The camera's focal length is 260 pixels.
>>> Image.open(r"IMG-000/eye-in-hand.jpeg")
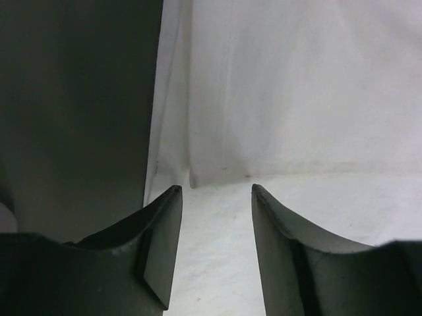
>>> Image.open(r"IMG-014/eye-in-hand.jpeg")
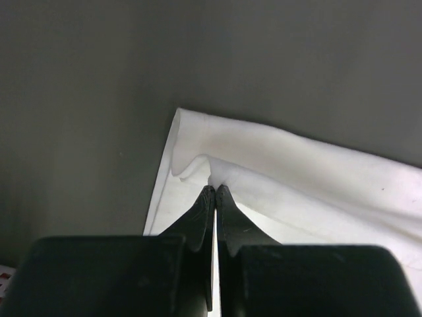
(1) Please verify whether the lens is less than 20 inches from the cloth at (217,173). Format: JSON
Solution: {"answer": true}
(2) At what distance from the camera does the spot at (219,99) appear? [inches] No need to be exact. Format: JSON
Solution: {"answer_in": 8}
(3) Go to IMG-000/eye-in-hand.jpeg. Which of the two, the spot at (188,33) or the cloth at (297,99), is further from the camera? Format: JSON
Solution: {"answer": "cloth at (297,99)"}
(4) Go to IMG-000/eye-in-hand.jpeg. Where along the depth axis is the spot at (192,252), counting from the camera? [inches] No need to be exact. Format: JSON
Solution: {"answer_in": 7}
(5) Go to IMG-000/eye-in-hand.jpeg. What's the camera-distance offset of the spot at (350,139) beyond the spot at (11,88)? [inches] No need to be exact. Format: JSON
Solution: {"answer_in": 2}
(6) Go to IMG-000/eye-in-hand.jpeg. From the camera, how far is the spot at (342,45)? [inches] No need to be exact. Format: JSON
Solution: {"answer_in": 5}
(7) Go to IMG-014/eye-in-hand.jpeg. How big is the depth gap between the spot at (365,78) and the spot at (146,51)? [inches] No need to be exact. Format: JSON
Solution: {"answer_in": 1}
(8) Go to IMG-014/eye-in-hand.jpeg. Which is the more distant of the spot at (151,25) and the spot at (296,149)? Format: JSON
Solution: {"answer": "spot at (296,149)"}
